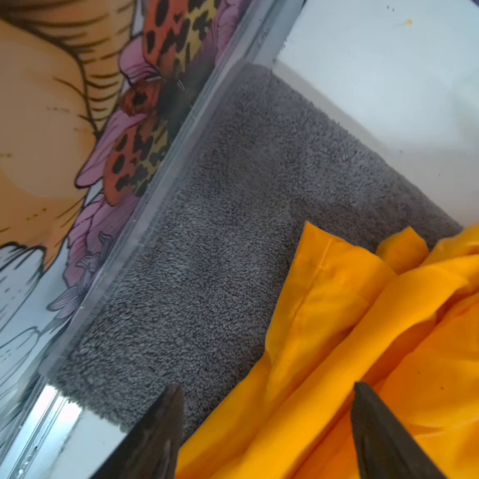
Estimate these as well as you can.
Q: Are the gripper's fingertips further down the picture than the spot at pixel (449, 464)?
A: Nope.
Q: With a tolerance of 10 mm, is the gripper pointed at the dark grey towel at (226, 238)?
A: nope
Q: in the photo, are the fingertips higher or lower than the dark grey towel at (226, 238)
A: The fingertips are lower in the photo.
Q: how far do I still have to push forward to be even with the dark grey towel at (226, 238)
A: 0.085 m more.
